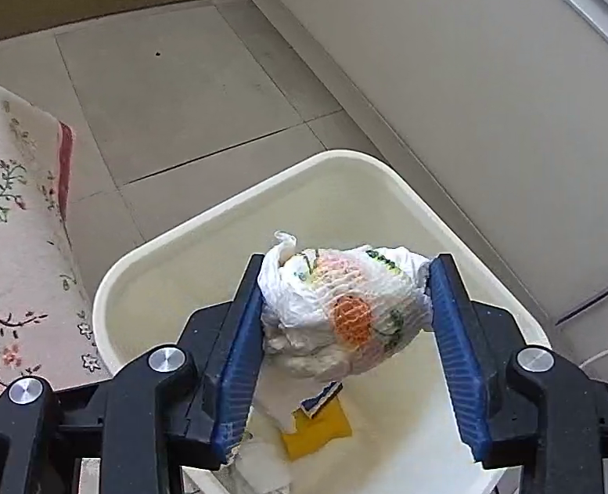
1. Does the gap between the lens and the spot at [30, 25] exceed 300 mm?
Yes
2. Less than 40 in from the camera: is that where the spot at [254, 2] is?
Yes
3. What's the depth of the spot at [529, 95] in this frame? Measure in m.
~0.442 m
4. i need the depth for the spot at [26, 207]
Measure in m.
~0.240 m
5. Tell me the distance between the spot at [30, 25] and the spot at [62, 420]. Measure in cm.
~74.8 cm
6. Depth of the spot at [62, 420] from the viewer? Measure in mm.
~76 mm
